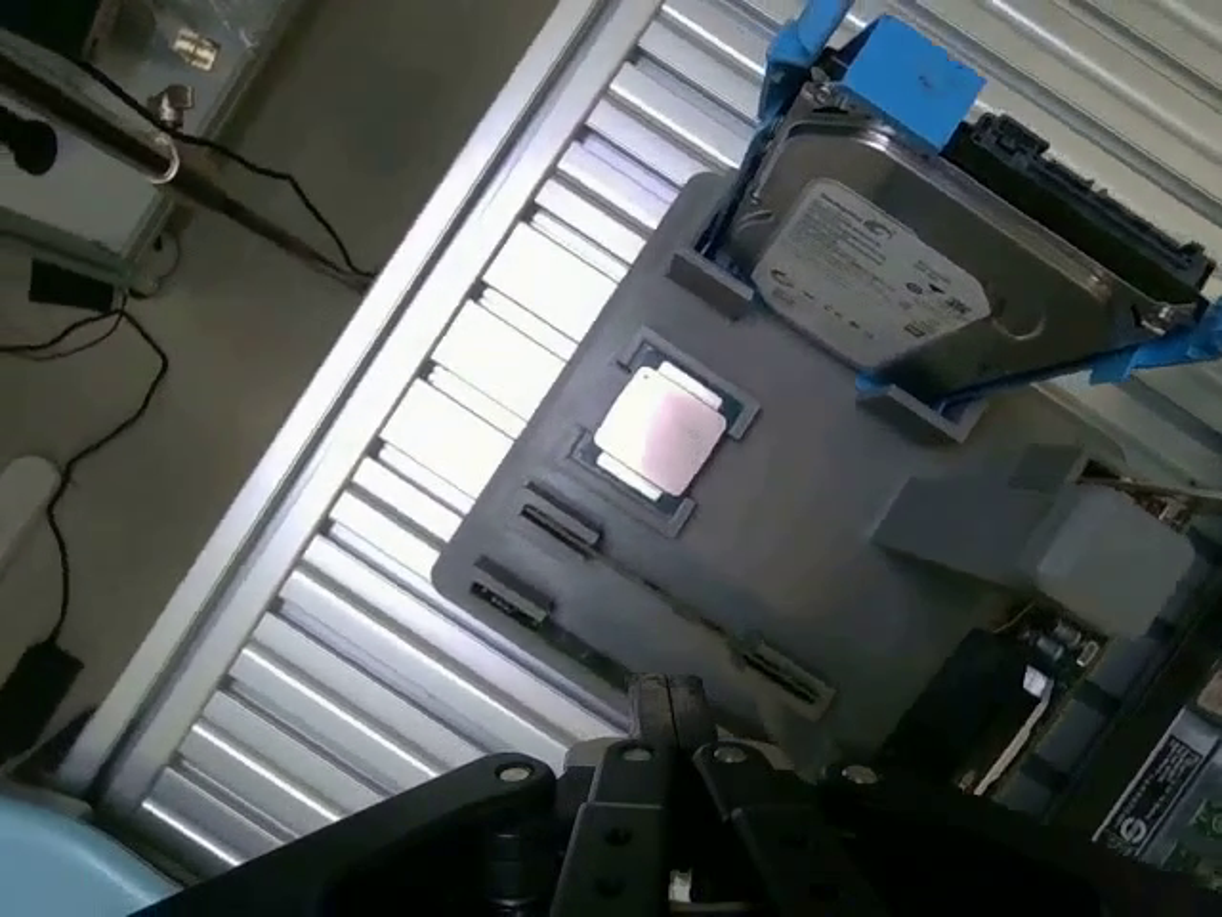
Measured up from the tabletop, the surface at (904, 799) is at 22.5 cm.
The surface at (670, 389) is 2.5 cm above the tabletop.
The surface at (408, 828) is 23.4 cm above the tabletop.
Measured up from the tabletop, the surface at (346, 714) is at 0.0 cm.
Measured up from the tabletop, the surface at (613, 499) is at 2.0 cm.
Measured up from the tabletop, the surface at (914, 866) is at 22.8 cm.
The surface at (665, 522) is 2.1 cm above the tabletop.
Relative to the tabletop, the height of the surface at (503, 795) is 22.5 cm.
